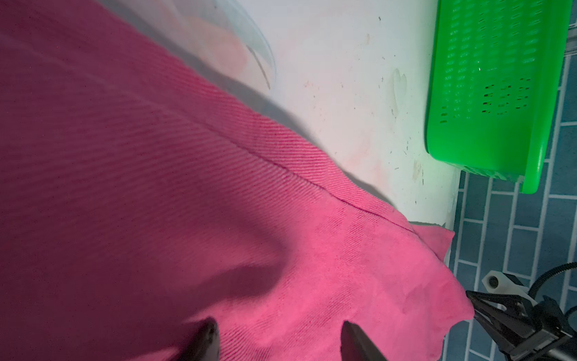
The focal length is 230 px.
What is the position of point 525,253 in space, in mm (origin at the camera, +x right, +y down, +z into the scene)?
(483, 139, 486)

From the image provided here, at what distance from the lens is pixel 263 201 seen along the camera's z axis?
9.4 centimetres

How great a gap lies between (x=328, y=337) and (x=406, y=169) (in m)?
0.190

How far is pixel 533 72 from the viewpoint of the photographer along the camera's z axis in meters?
0.225

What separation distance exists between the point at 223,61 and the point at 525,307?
49.5cm

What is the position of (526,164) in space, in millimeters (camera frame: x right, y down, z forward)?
(218, -14, 223)

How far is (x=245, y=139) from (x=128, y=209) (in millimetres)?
46

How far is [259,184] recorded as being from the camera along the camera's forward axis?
0.091 meters

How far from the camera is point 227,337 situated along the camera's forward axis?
0.286 feet

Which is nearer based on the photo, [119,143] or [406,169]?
[119,143]

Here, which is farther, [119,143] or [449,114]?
[449,114]

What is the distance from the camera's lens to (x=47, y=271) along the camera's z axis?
0.051 meters

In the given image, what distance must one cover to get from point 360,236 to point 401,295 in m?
0.118

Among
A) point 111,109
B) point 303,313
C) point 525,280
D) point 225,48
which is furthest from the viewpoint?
point 525,280

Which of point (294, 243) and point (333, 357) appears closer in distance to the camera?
point (294, 243)

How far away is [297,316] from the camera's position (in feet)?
0.382

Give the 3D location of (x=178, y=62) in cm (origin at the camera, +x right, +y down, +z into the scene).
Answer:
(-3.4, -3.4, 7.3)

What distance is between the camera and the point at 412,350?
0.273 m

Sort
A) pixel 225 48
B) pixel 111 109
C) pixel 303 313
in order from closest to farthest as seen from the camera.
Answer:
1. pixel 111 109
2. pixel 225 48
3. pixel 303 313

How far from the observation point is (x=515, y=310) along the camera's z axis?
1.116 ft

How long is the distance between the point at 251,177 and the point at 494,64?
0.955 feet

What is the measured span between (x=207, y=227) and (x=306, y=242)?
5.4 centimetres

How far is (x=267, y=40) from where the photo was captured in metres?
0.108
